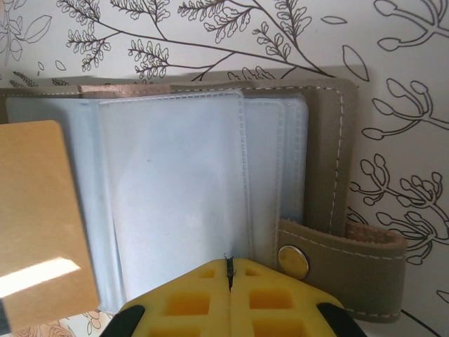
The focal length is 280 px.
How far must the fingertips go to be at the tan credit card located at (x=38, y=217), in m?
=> 0.076 metres.
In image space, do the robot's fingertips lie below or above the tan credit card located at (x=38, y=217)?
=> Below.
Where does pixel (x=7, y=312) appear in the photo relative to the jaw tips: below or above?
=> Below.
